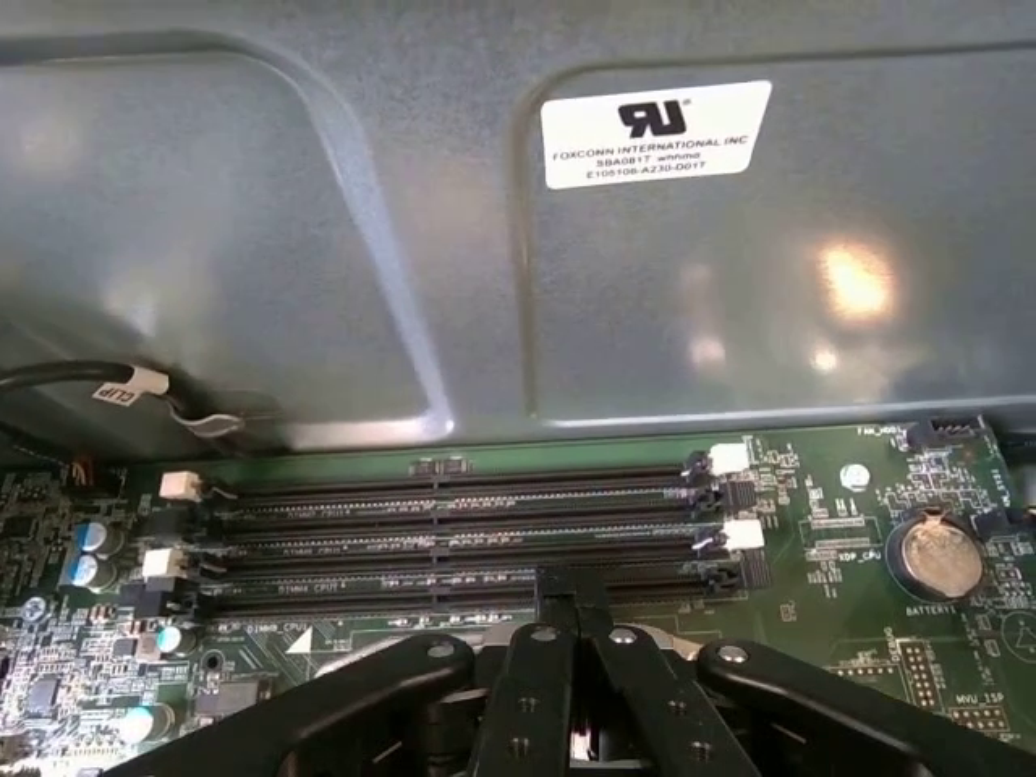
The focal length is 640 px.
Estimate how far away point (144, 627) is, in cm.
17.0
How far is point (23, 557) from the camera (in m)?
0.179
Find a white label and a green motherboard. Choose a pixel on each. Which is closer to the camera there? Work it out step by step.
White label: pixel (667, 133), depth ~ 8.8 cm
Green motherboard: pixel (826, 598), depth ~ 16.7 cm
Compare the depths: 8.8 < 16.7
Closer to the camera: white label
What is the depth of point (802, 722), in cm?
9.2
